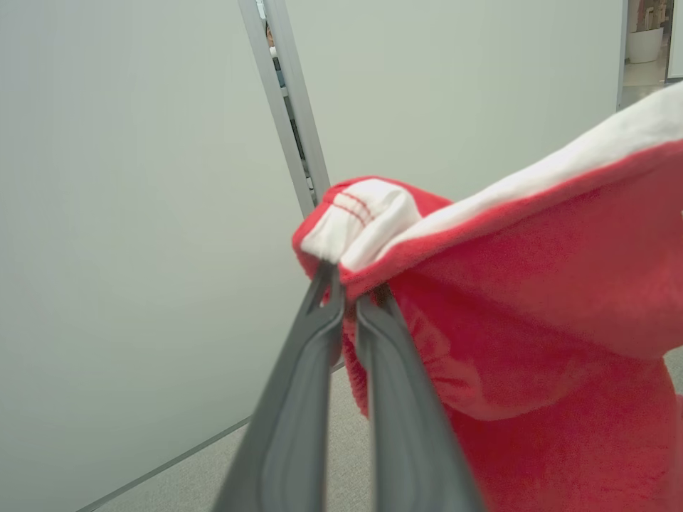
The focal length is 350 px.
Operator: Which object has the greater depth, the surface at column 426, row 171 or the surface at column 324, row 321? Answer in a sentence.
Robot: Of the surface at column 426, row 171 and the surface at column 324, row 321, the one with the larger depth is the surface at column 426, row 171.
Operator: How far from the camera would you say the surface at column 114, row 198 is, in cm? No need to be exact. Answer in a sentence.
Robot: From the viewpoint of this photo, the surface at column 114, row 198 is 57 cm away.
Operator: Tell me which of the surface at column 206, row 208 and the surface at column 540, row 60 sits nearer to the lens. Answer in a sentence.
Robot: From the camera's viewpoint, the closer of the surface at column 206, row 208 and the surface at column 540, row 60 is the surface at column 206, row 208.
Operator: Tell me the distance from the camera to the surface at column 504, row 114. Measure in cm. No need to be exact. Answer in a sentence.
Robot: The distance from the camera to the surface at column 504, row 114 is 87 cm.
Operator: Has the surface at column 520, row 148 got more than 60 cm of space between it and the camera?
Robot: yes
Operator: How much distance lies between the surface at column 114, row 198 and the surface at column 206, row 208, point to point, in cm? No need to be exact. Answer in a sentence.
Robot: distance from the surface at column 114, row 198 to the surface at column 206, row 208 is roughly 15 cm
